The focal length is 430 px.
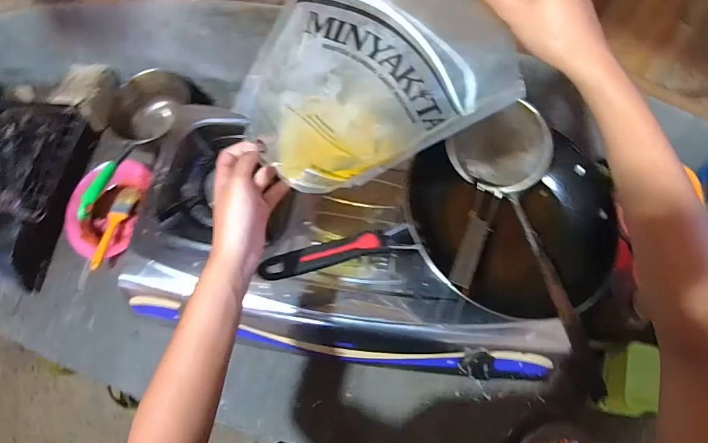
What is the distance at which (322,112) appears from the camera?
1.244 ft

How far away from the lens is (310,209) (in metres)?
0.644

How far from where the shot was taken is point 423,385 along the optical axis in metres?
0.655

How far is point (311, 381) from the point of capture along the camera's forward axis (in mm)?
659

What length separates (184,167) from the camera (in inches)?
25.97

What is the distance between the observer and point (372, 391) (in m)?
0.653

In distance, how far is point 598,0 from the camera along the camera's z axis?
1.535 feet

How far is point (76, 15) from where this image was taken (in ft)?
2.167
